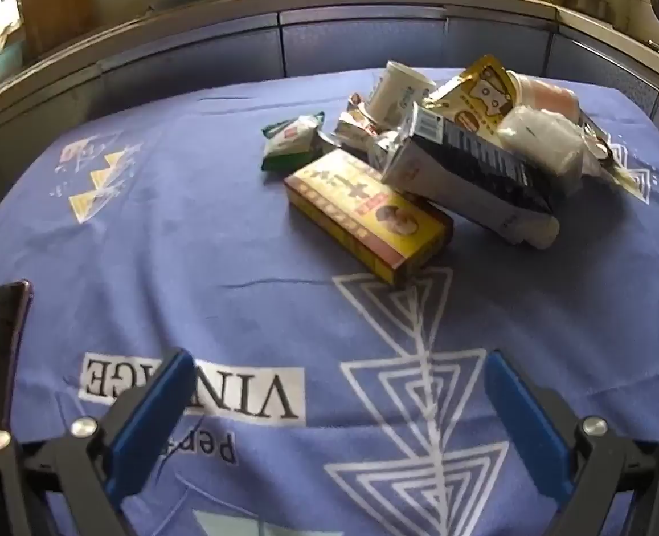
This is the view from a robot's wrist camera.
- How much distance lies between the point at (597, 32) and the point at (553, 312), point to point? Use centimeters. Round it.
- 86 cm.
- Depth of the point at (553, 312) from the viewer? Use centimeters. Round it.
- 19 cm.
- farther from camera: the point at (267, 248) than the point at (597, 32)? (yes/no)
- No.
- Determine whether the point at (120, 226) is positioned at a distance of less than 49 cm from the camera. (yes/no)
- Yes.
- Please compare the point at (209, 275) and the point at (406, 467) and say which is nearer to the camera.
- The point at (406, 467).
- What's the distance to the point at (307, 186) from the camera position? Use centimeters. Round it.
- 25 cm.
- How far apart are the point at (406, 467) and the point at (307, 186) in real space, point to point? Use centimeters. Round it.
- 20 cm.
